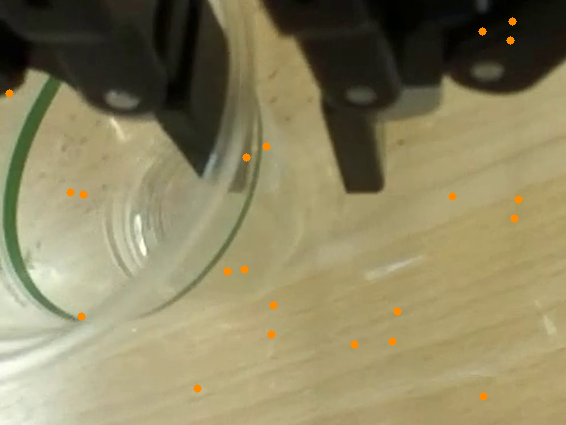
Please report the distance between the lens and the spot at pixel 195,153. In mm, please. 153 mm
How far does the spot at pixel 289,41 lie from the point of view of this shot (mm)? 245 mm
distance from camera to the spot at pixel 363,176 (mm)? 158 mm
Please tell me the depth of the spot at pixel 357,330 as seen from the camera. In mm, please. 235 mm
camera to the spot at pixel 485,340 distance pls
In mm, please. 226 mm
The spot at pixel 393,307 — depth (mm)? 233 mm
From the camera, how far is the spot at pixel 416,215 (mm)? 234 mm
